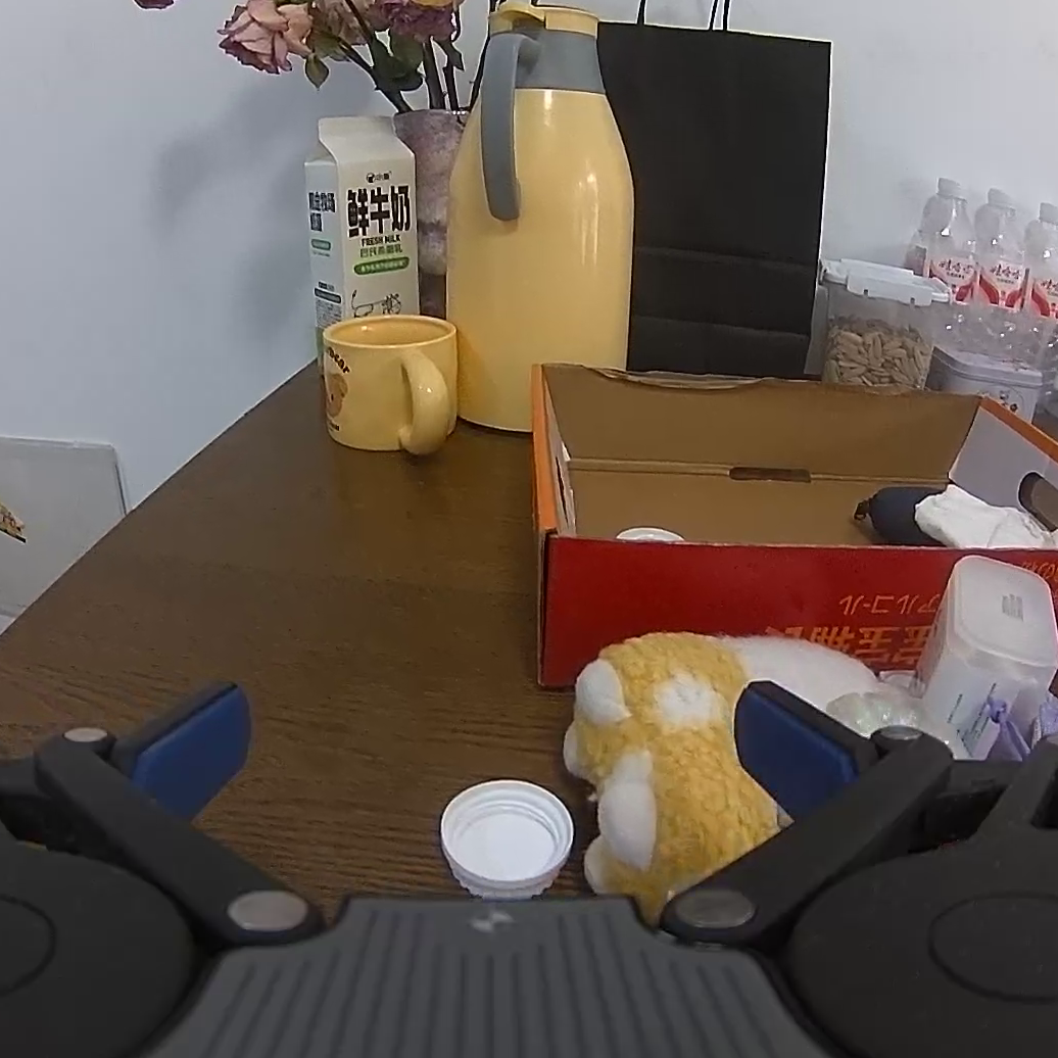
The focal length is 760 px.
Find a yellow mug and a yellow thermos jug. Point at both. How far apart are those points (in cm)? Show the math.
Yellow mug: pixel (388, 369), depth: about 49.2 cm
Yellow thermos jug: pixel (541, 198), depth: about 48.0 cm
Gap across the image: about 15.3 cm
Depth gap = 49.2 - 48.0 = 1.2 cm
Distance = sqrt(gap across the image^2 + depth gap^2) = sqrt(15.3^2 + 1.2^2) = 15.3 cm
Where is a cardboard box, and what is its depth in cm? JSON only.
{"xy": [763, 475], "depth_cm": 49.0}
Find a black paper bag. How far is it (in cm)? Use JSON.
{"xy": [723, 115], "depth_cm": 56.2}
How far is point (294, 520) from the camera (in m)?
0.433
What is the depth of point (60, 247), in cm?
81.9
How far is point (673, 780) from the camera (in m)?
0.192
